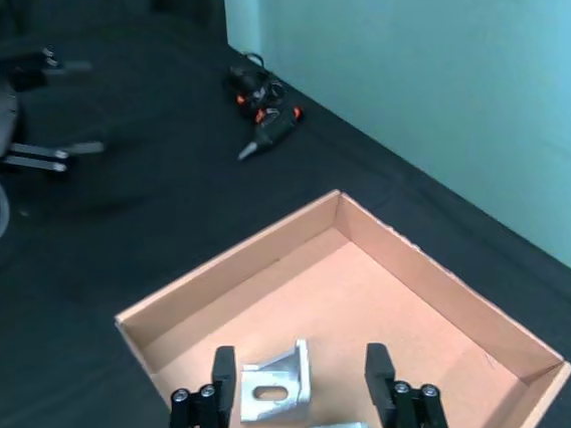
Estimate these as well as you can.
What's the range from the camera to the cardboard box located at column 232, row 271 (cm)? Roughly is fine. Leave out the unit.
30
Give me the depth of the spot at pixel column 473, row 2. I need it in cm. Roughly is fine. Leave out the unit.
58
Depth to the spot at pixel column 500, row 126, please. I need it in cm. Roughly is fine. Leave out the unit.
62
